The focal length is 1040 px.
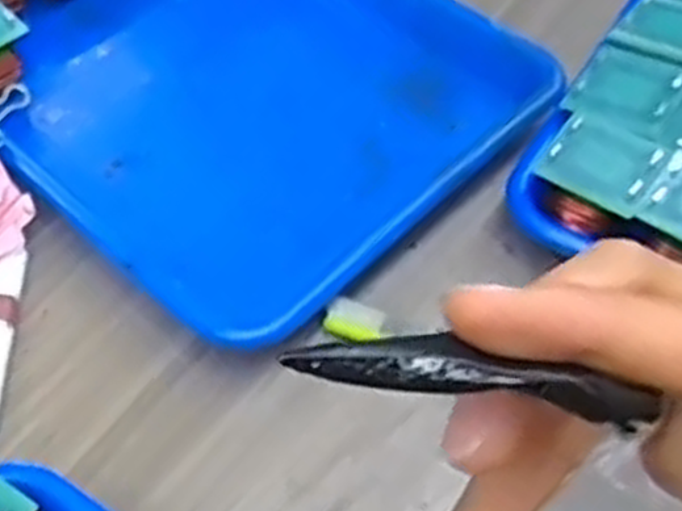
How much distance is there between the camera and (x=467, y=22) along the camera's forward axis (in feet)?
1.937

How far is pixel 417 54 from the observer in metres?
0.596

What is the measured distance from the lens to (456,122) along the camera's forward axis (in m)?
0.553

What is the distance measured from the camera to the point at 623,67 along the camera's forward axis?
1.739ft

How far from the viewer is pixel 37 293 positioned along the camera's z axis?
1.572ft

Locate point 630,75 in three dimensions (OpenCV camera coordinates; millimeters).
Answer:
(134, -88, 525)

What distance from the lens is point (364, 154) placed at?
54.9 cm

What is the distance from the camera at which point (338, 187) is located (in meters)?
0.536

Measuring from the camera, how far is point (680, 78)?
0.523m

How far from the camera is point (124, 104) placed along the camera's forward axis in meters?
0.568
